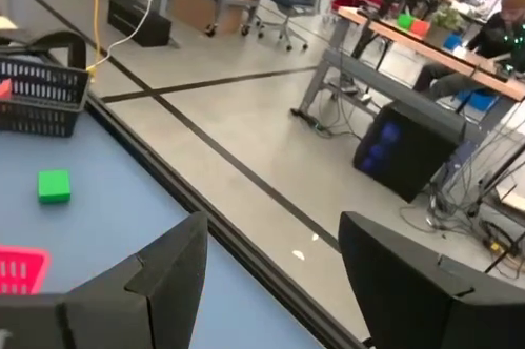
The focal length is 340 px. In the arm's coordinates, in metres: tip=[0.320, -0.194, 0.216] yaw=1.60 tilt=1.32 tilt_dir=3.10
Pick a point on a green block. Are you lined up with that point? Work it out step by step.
Green block: pixel (53, 179)
Spot straight below the gripper: below the picture
Gap right in the picture ≈ -0.160 m
Gap up in the picture ≈ 0.202 m
Picture right, in the arm's axes = (cos(yaw), sin(yaw)) = (cos(1.60), sin(1.60)) = (-0.029, 1.000)
Picture up, in the arm's axes = (-sin(yaw), cos(yaw)) = (-1.000, -0.029)
Move = gap right * picture right + gap up * picture up = -0.160 * (-0.029, 1.000) + 0.202 * (-1.000, -0.029) = (-0.197, -0.166) m
New position = tip + move = (0.320, -0.194) + (-0.197, -0.166) = (0.123, -0.360) m
Length of the move = sqrt((-0.197)^2 + (-0.166)^2) = 0.258 m
Lined up (within 0.02 m)? 0.258 >= 0.02, so no
